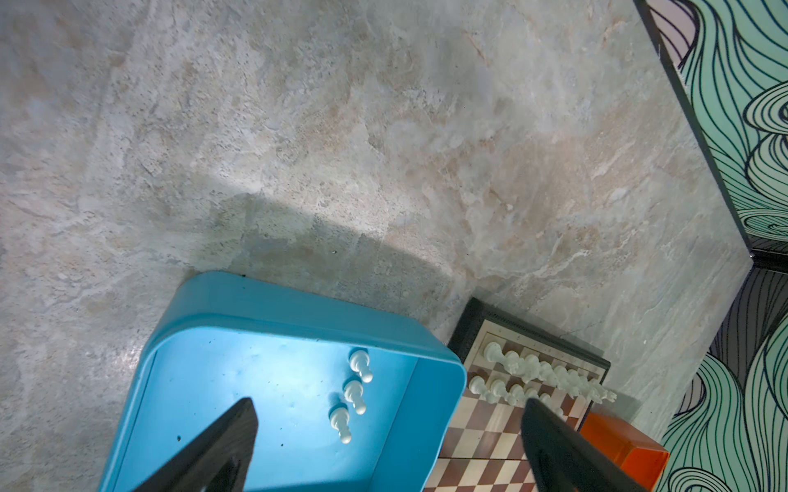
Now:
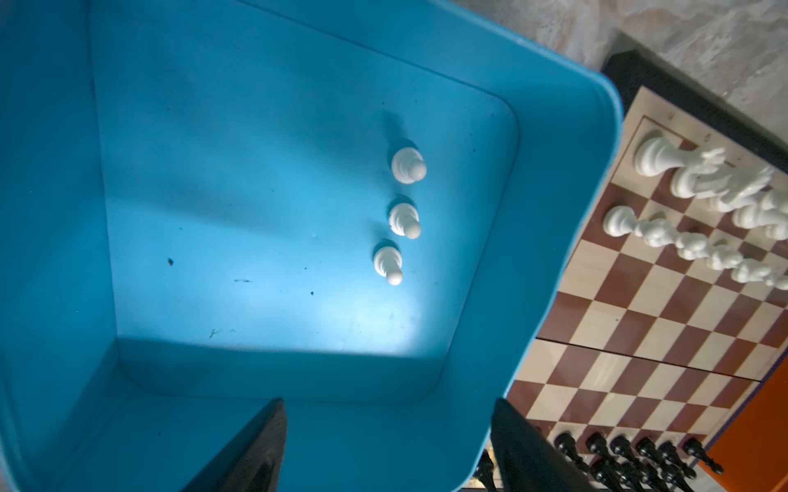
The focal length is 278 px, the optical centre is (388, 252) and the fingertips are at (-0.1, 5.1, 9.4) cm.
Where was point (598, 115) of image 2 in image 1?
[454, 370]
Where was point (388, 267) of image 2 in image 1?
[340, 425]
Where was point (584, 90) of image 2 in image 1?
[445, 363]
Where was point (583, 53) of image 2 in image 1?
[458, 295]
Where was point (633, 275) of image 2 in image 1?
[486, 411]
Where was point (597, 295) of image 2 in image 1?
[467, 425]
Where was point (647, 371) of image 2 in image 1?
[498, 466]
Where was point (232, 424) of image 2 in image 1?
out of view
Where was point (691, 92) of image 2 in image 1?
[508, 319]
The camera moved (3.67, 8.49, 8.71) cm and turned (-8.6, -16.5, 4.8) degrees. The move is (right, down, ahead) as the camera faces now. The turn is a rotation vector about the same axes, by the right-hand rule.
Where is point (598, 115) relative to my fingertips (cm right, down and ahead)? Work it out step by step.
In image 1: (454, 370)
Lens distortion: small, but non-square pixels can throw off triangulation
Depth ≈ 9.4 cm
Right of the camera ≈ 7.1 cm
Down from the camera ≈ -4.4 cm
From the fingertips = (right, down, depth) - fingertips = (7.1, -4.4, 9.4) - (-0.1, 5.1, 9.4) = (7.2, -9.5, 0.0) cm
Between the fingers? no
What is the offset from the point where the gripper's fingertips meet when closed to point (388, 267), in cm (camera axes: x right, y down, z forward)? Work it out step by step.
In image 1: (340, 425)
Lens distortion: small, but non-square pixels can throw off triangulation
Depth ≈ 13.7 cm
Right of the camera = (x - centre x) × depth / focal length = (388 - 388) × 13.7 / 278 = 0.0 cm
Down from the camera = (y - centre y) × depth / focal length = (267 - 252) × 13.7 / 278 = 0.7 cm
From the fingertips = (right, down, depth) - fingertips = (0.0, 0.7, 13.7) - (-0.1, 5.1, 9.4) = (0.1, -4.4, 4.3) cm
Between the fingers? no
